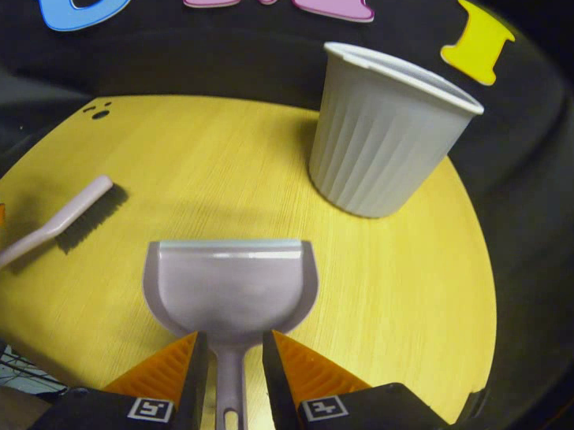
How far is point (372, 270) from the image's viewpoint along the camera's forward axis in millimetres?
280

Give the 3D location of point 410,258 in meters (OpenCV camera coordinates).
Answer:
(0.165, 0.061, 0.300)

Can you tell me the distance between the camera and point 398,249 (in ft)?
1.00

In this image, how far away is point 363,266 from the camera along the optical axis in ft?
0.92

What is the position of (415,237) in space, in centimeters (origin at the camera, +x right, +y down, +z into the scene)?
(18.5, 3.2, 32.4)

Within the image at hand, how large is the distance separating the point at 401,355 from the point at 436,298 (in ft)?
0.32

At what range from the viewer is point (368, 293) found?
0.26 metres

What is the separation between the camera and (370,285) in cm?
26.8

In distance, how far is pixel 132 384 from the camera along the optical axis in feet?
0.21

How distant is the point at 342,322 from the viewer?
237mm

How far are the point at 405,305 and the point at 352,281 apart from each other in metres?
0.08

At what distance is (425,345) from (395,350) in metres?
0.05

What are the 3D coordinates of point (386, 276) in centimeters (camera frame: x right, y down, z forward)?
(12.3, 8.0, 27.8)

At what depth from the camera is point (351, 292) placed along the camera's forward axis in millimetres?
259

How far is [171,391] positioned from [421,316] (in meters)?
0.29

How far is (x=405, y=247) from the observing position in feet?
1.01
